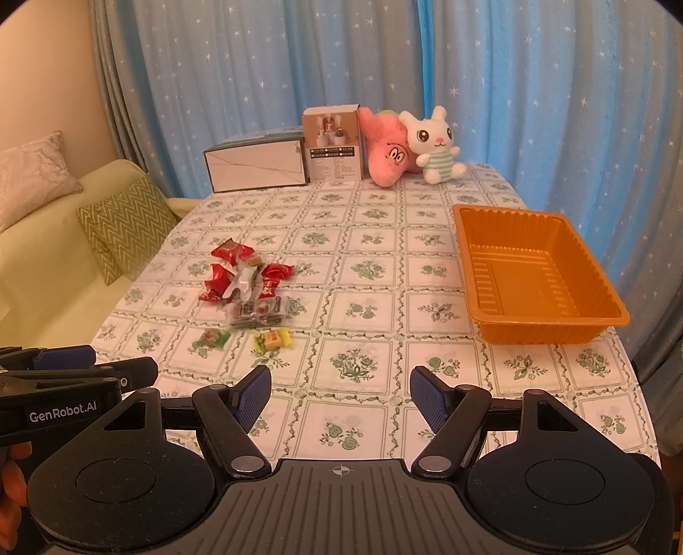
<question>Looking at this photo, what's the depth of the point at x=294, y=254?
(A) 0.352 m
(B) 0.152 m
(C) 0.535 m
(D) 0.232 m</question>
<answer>C</answer>
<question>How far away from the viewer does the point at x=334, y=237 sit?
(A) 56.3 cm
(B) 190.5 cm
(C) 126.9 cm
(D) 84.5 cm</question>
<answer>A</answer>
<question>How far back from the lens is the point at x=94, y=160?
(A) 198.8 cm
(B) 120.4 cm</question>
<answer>B</answer>
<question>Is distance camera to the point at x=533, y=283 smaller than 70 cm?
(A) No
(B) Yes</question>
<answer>B</answer>
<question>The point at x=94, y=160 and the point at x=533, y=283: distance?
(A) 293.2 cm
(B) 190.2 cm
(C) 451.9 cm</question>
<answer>B</answer>
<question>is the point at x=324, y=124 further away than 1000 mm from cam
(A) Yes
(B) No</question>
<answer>B</answer>
